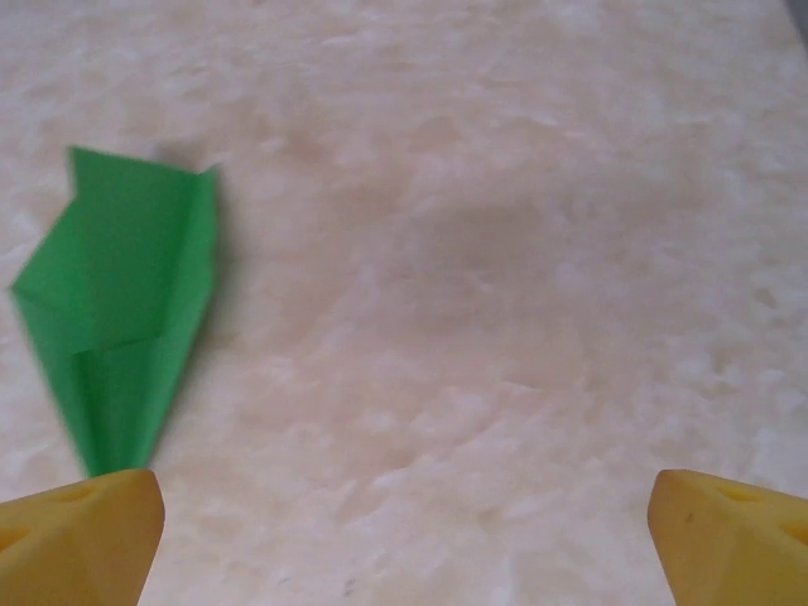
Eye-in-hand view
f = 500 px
Prompt: How far does the camera sit from the paper plane at 120,323, in centimetres? Roughly is fine. Number only.
Response: 26

Prompt: How far to the left or right of where the gripper is pointing is the paper plane at 120,323, in centimetres? Roughly is fine. Number only. Use signs: + is left.
Response: 15

